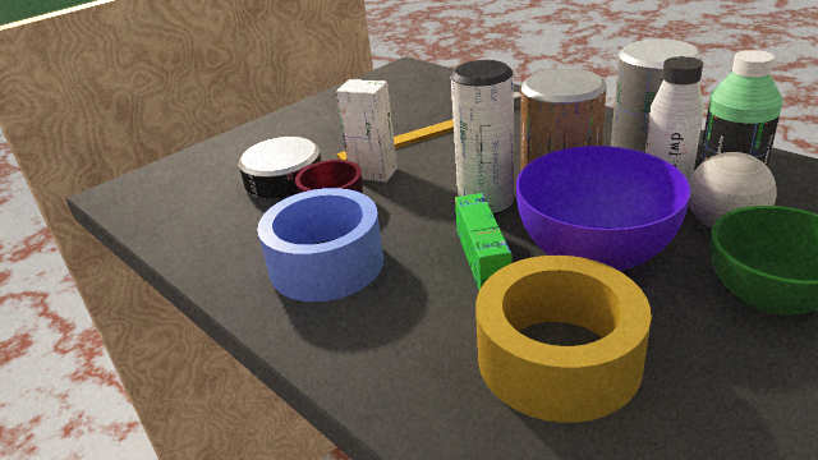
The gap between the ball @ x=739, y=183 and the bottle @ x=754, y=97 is 2.1 cm.
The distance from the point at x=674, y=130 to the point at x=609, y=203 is 8.0 cm.
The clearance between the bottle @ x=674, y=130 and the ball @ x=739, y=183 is 0.7 cm.
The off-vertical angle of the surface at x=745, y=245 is 31°.
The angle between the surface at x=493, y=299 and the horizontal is 0°.
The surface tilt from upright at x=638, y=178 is 14°.
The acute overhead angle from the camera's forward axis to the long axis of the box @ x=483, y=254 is 5°.
